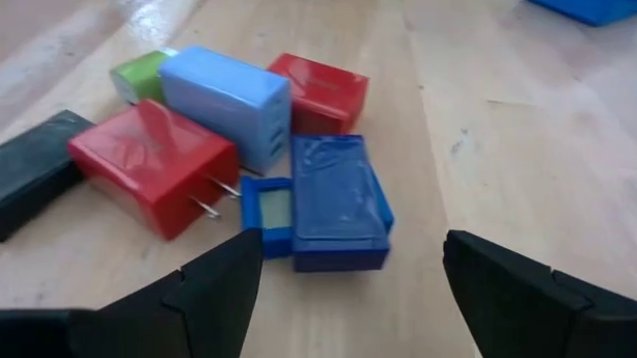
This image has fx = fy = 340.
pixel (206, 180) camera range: 14.5 cm.
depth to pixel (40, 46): 23.8 cm.
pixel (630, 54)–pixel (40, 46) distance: 49.4 cm.
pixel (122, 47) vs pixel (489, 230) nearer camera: Pixel (489, 230).
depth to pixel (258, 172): 17.1 cm.
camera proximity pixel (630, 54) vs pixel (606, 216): Pixel (606, 216).
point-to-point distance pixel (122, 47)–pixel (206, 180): 17.1 cm.
